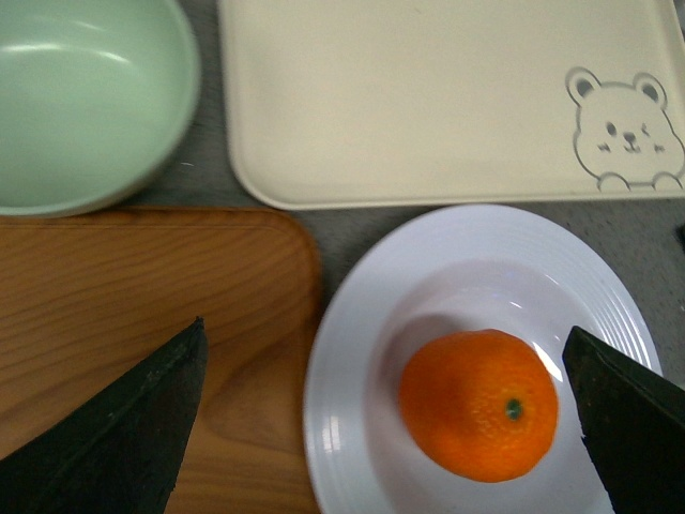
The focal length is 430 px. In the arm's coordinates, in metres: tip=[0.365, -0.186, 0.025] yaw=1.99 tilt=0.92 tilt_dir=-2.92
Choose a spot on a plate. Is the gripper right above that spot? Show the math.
Plate: pixel (348, 375)
Going straight down, the gripper lands at: (293, 387)
Error right in the image ≈ 0.024 m
Error up in the image ≈ 0.006 m
Image right, in the arm's axes = (cos(yaw), sin(yaw)) = (cos(1.99), sin(1.99)) = (-0.407, 0.913)
Image up, in the arm's axes = (-sin(yaw), cos(yaw)) = (-0.913, -0.407)
Move = error right · image right + error up · image up = 0.024 · (-0.407, 0.913) + 0.006 · (-0.913, -0.407) = (-0.015, 0.019) m
New position = tip + move = (0.365, -0.186) + (-0.015, 0.019) = (0.350, -0.167) m
Distance to move = √((-0.015)² + 0.019²) = 0.024 m
Lined up (within 0.02 m)? 0.024 ≥ 0.02, so no
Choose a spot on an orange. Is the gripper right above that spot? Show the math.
Orange: pixel (477, 403)
Going straight down, the gripper lands at: (293, 387)
Error right in the image ≈ 0.070 m
Error up in the image ≈ -0.008 m
Image right, in the arm's axes = (cos(yaw), sin(yaw)) = (cos(1.99), sin(1.99)) = (-0.407, 0.913)
Image up, in the arm's axes = (-sin(yaw), cos(yaw)) = (-0.913, -0.407)
Move = error right · image right + error up · image up = 0.070 · (-0.407, 0.913) + (-0.008) · (-0.913, -0.407) = (-0.021, 0.067) m
New position = tip + move = (0.365, -0.186) + (-0.021, 0.067) = (0.344, -0.119) m
Distance to move = √((-0.021)² + 0.067²) = 0.070 m
Lined up (within 0.02 m)? 0.070 ≥ 0.02, so no
